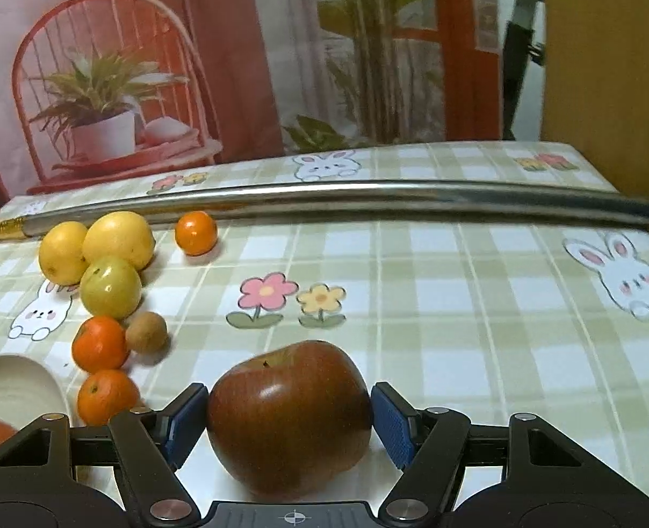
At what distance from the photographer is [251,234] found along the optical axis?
1.119 feet

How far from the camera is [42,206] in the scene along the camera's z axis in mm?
513

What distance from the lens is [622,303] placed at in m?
0.223

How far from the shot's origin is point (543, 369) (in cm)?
19.5

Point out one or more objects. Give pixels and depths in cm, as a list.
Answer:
- dark red apple [290, 416]: 11.1 cm
- cream ceramic plate [8, 379]: 21.1 cm
- brown fruit [146, 332]: 23.2 cm

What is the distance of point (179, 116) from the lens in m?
0.658

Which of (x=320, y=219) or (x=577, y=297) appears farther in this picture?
(x=320, y=219)

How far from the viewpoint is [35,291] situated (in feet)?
1.061

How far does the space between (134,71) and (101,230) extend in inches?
18.29

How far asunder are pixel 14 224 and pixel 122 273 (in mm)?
311

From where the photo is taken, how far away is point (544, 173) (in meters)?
0.382

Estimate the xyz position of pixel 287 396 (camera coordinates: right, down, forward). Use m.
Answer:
(-0.010, 0.038, 0.113)

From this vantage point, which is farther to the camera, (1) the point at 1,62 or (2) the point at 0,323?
(1) the point at 1,62

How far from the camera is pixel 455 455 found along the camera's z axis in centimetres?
7.3

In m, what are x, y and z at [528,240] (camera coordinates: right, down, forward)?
(0.161, -0.021, 0.289)

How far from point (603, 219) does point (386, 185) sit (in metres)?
0.200

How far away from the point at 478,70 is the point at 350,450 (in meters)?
0.663

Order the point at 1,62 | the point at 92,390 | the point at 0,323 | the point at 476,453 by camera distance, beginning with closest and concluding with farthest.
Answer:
the point at 476,453 < the point at 92,390 < the point at 0,323 < the point at 1,62
